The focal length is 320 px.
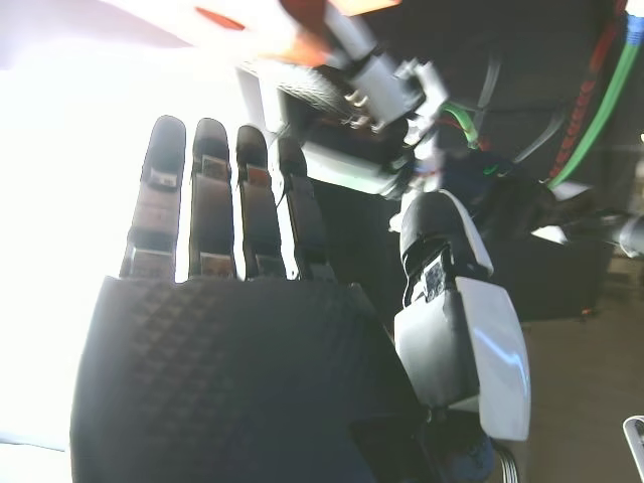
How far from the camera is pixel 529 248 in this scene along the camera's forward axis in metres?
0.950

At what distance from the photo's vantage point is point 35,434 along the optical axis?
30.3 cm
